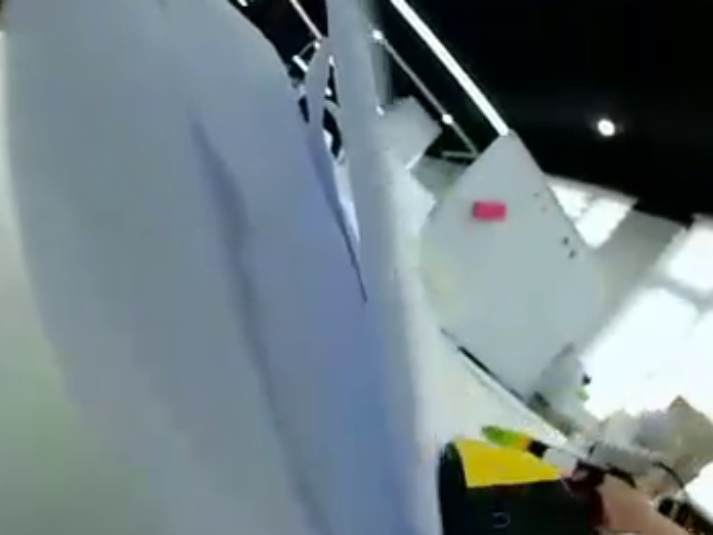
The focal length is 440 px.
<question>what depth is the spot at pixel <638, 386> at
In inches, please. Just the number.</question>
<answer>90.0</answer>
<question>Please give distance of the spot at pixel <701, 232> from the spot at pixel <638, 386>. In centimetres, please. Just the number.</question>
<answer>135.1</answer>
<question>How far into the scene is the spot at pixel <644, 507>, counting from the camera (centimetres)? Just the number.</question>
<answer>29.9</answer>
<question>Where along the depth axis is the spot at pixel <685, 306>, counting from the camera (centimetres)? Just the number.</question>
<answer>232.8</answer>
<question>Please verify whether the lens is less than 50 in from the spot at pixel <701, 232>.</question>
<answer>no</answer>
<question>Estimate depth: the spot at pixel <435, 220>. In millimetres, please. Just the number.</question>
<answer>1229</answer>
